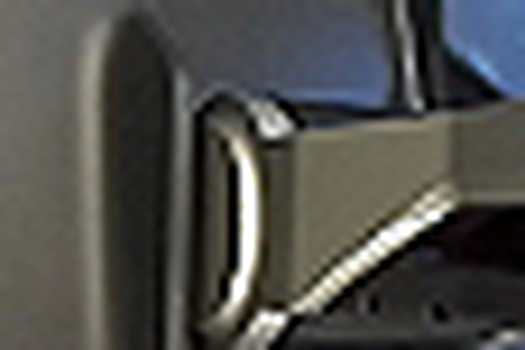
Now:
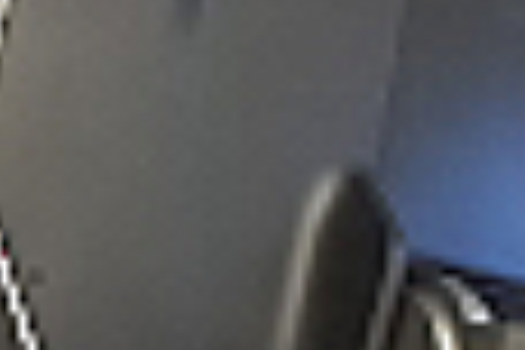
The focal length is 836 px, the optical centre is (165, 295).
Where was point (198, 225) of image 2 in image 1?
out of view
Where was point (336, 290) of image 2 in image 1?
[131, 137]
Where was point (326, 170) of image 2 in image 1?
[98, 16]
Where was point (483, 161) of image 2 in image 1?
out of view
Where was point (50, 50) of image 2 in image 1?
out of view
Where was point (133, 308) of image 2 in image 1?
out of view
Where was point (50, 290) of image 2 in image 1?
out of view
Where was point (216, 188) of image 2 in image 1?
out of view
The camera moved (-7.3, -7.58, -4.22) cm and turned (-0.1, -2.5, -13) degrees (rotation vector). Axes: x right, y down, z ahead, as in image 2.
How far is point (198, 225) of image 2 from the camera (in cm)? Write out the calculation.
Match in image 1: out of view, so can't triangulate
Estimated depth ≈ 44.7 cm
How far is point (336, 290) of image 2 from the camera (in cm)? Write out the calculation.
Match in image 1: (131, 137)
Lens distortion: small
With the camera's turn undone = (131, 137) rotated by (0.1, 2.5, 13) degrees = (204, 136)
Shift in y = 136 - 290 = -154 px
Pixels from centre = 136 - 295 = -159 px
Depth = (focal length · move down - pixels from centre · move ahead) / shift = (836 · (-7.58) - (-159) · (-4.22)) / (-154) = (-6336.88 - 670.98) / (-154) = -7007.86 / (-154) = 45.5 cm
